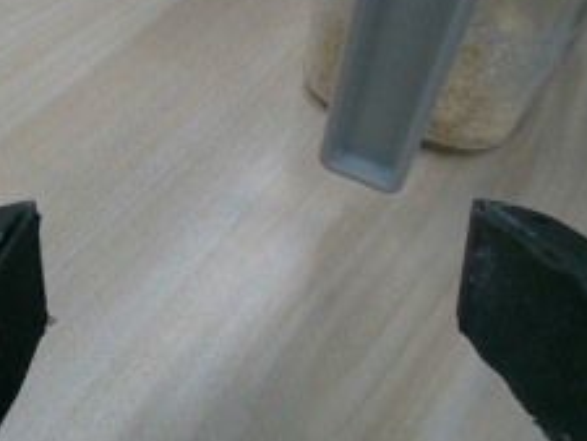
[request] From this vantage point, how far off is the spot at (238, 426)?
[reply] About 13.5 cm from the camera.
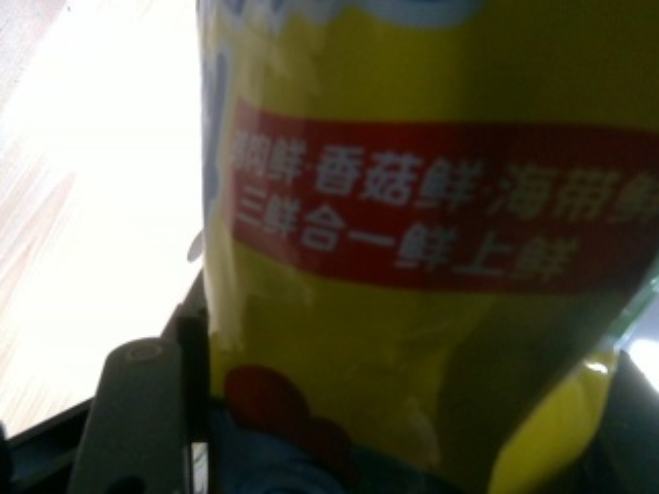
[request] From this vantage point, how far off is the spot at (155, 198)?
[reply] About 38.5 cm from the camera.
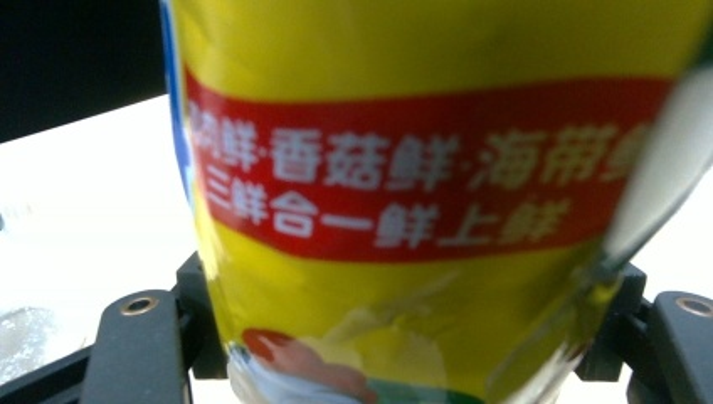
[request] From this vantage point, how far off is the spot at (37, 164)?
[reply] About 34.8 cm from the camera.
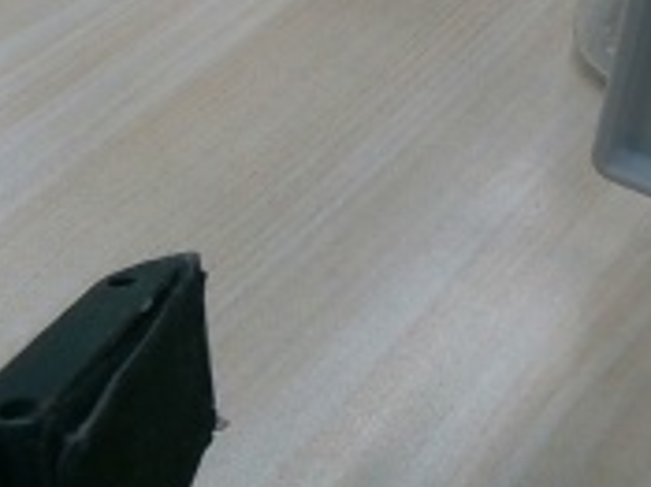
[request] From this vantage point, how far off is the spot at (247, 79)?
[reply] About 19.0 cm from the camera.
